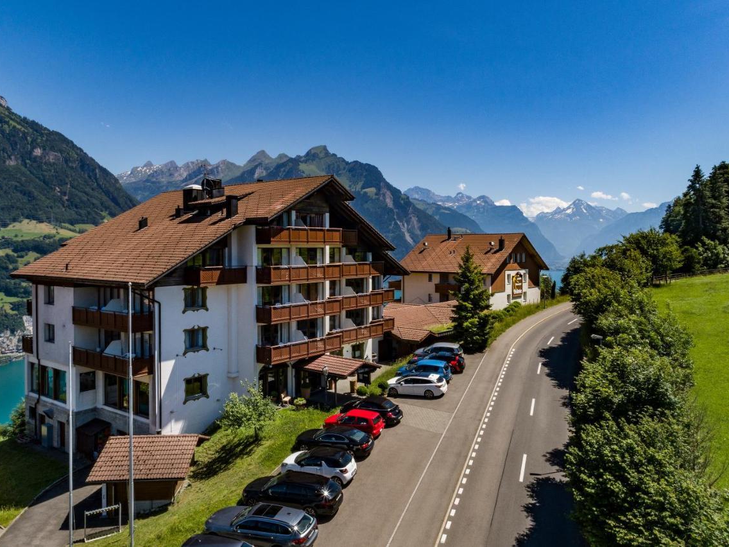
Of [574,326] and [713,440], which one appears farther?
[574,326]

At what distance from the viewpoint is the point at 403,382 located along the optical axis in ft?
122

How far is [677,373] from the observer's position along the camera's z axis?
846 inches

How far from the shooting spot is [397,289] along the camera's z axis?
73416 millimetres

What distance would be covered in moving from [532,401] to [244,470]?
21681 millimetres

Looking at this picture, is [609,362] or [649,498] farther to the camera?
[609,362]

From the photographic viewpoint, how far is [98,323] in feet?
107

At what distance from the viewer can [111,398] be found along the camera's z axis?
35.4 meters

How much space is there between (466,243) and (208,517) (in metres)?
60.4

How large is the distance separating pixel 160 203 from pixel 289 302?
680 inches

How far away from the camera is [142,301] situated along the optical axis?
31.4 meters

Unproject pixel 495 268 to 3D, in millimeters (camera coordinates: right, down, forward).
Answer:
(18605, -691, 65764)

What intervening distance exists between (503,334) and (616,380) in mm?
35592

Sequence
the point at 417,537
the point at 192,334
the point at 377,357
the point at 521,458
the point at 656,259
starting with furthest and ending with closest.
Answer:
1. the point at 656,259
2. the point at 377,357
3. the point at 192,334
4. the point at 521,458
5. the point at 417,537

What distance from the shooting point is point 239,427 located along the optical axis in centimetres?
2933

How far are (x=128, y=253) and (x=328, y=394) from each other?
1897 centimetres

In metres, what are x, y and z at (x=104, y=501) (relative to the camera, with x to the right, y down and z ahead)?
(-14.95, 13.09, 26.50)

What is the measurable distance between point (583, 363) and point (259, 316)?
2228 centimetres

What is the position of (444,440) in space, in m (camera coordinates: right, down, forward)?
(5.00, 10.49, 29.04)

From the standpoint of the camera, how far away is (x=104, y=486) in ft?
87.0

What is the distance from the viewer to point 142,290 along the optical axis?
98.0 ft

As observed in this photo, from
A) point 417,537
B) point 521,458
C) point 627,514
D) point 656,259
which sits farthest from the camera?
point 656,259
